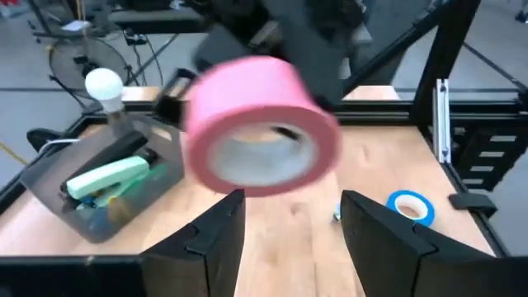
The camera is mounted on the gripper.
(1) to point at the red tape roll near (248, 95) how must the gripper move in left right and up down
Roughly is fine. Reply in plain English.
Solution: Needs 16 mm left and 43 mm up to point at the red tape roll near (248, 95).
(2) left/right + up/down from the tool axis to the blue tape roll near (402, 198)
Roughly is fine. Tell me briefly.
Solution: 185 mm right and 139 mm down in the tool frame.
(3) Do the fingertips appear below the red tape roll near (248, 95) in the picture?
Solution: Yes.
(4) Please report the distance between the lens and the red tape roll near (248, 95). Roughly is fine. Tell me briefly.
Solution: About 86 mm from the camera.
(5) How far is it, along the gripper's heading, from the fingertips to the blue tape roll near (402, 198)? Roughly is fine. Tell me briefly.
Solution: Close to 241 mm.
